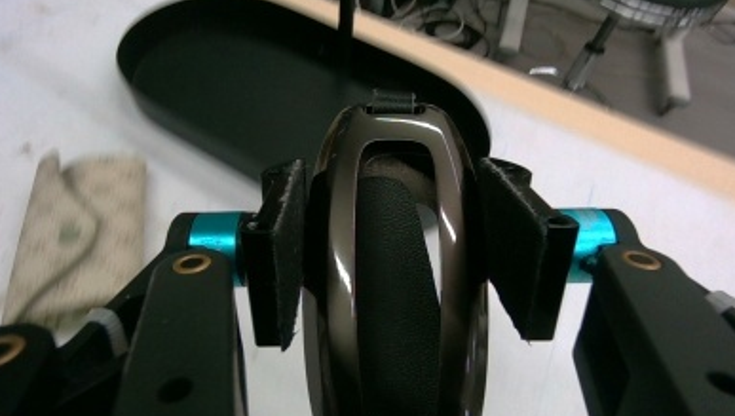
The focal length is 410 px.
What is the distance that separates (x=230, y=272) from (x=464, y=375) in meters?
0.056

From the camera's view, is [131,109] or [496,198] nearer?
[496,198]

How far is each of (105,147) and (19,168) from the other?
0.176ft

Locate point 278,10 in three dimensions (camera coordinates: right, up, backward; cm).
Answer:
(-7.8, 17.3, -36.1)

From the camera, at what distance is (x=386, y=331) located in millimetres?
94

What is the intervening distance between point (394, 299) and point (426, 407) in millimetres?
24

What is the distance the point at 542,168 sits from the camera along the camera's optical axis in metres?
0.325

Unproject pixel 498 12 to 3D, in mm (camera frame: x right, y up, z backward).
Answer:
(521, 779, -1661)

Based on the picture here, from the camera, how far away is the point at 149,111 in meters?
0.292

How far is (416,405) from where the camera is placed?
0.090 metres

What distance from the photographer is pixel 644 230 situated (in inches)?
11.80

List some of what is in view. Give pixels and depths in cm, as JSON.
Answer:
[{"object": "glossy brown oval case", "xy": [388, 291], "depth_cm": 9.7}]

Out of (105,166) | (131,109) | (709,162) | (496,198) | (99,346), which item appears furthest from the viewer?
(709,162)

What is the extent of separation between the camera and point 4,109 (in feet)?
0.985

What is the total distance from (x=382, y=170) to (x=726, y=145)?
173.0cm

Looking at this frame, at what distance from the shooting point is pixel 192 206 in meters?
0.270

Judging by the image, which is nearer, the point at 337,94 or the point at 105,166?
the point at 105,166

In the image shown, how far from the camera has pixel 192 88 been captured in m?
0.331
